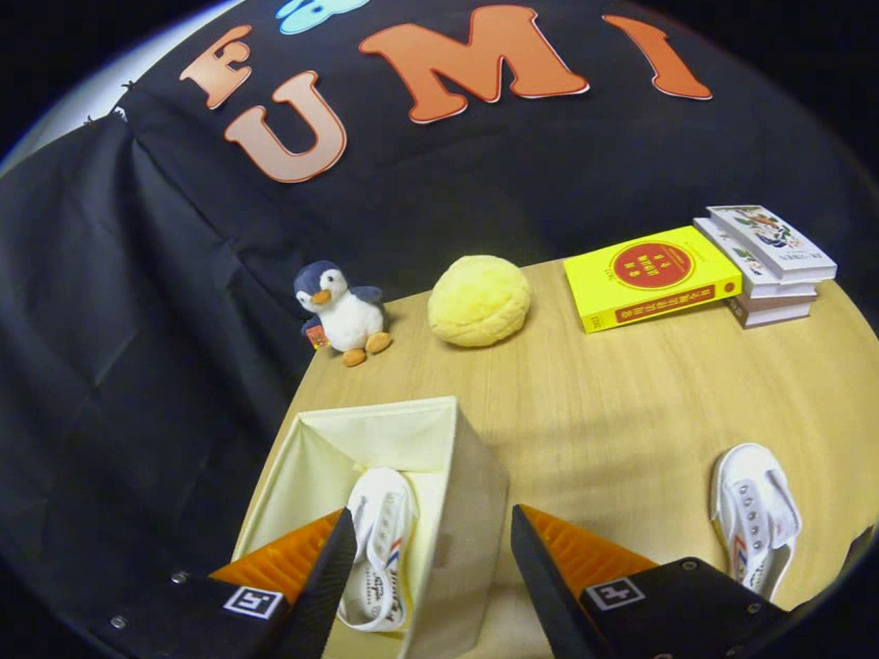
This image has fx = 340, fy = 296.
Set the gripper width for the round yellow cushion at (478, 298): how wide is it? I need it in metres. Around 0.147 metres
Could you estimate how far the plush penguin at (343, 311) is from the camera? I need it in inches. Around 22.4 inches
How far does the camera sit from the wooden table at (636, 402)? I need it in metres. Around 0.339 metres
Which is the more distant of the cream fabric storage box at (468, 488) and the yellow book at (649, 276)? The yellow book
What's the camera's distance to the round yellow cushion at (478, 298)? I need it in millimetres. Around 445 millimetres
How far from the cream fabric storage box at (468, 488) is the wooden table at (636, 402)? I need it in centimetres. Around 23.8 centimetres
